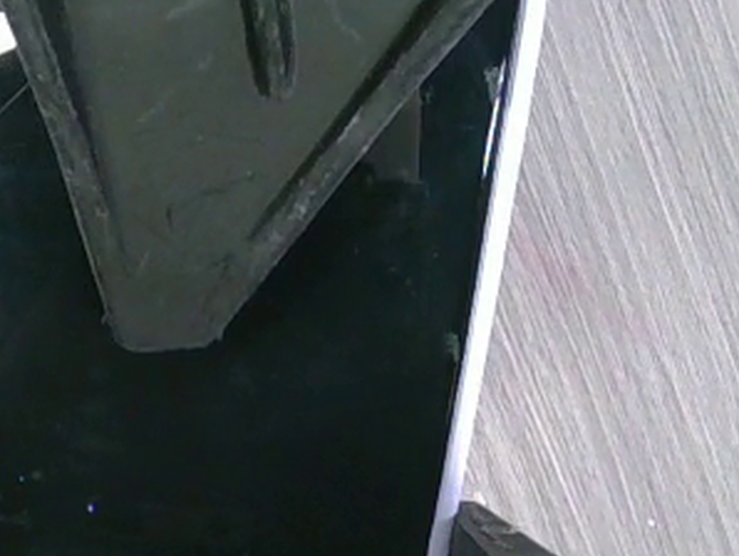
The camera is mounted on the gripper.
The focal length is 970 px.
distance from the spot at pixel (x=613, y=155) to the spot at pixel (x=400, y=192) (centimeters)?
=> 28.3 cm
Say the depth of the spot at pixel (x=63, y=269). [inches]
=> 4.8 in
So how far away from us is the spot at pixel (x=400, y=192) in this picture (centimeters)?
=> 12.4 cm
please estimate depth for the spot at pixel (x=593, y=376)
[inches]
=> 14.9 in
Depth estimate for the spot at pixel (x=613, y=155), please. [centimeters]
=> 39.1 cm
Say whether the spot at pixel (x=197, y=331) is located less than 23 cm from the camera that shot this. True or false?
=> true
